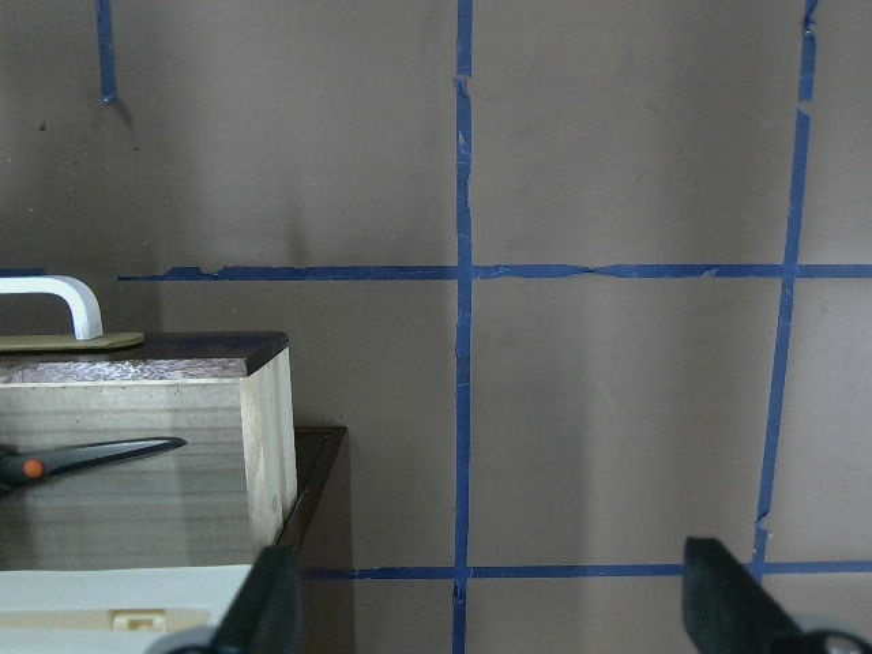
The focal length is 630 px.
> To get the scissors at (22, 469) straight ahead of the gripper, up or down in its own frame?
down
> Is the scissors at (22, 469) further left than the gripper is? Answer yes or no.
yes
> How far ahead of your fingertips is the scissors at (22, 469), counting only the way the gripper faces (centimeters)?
about 16.6 cm
